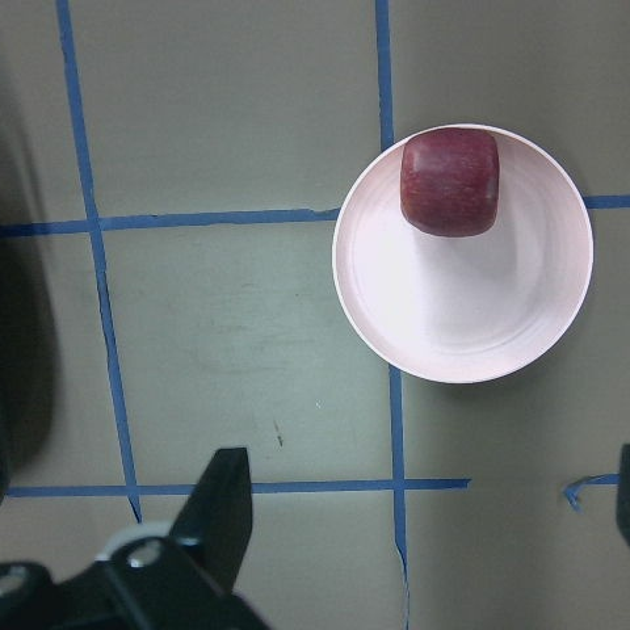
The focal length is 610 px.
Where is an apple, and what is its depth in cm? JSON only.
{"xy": [449, 163], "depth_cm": 39.7}
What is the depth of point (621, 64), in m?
0.454
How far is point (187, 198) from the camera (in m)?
0.487
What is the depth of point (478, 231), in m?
0.425
